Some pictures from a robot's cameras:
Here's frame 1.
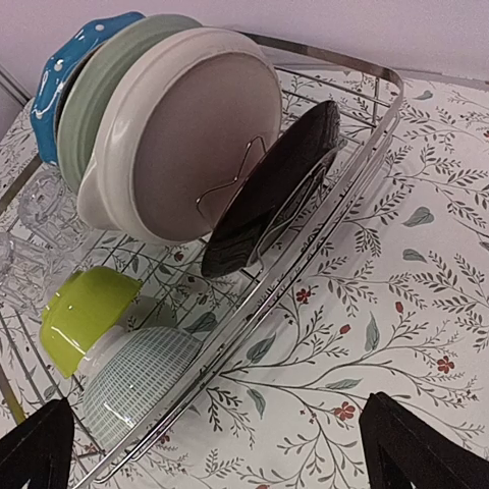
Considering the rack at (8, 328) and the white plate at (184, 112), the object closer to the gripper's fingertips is the white plate.
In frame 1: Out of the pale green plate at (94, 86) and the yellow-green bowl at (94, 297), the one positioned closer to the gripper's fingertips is the yellow-green bowl.
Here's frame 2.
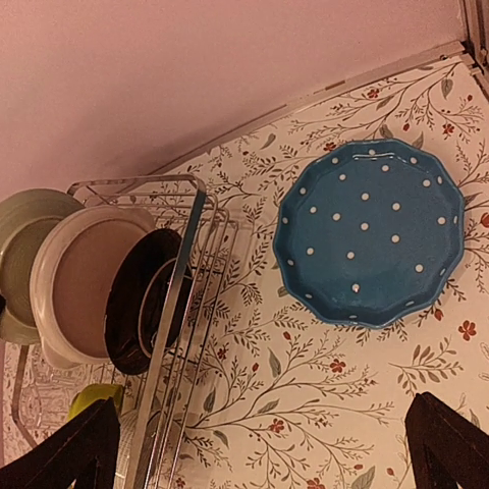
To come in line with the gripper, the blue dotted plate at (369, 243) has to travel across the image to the left.
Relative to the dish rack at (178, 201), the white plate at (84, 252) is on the left in the image.
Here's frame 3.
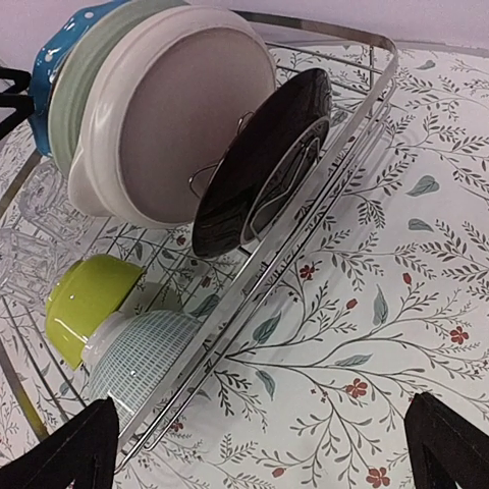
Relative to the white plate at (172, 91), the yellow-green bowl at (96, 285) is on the left in the image.
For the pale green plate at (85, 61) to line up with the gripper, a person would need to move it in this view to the right.
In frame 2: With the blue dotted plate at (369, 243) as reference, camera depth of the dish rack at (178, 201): farther.
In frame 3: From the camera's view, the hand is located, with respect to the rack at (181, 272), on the right.
